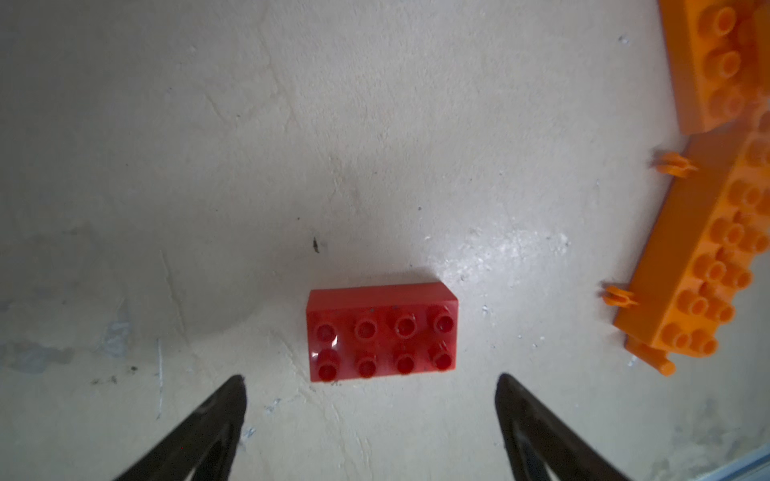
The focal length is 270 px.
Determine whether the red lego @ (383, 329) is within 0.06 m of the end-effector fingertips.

yep

